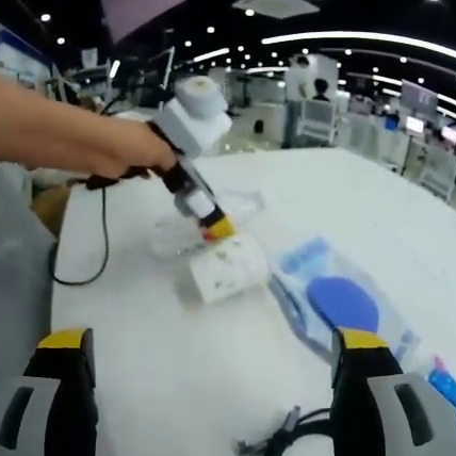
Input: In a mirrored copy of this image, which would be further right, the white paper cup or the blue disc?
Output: The white paper cup
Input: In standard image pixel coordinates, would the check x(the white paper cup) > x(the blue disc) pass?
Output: No
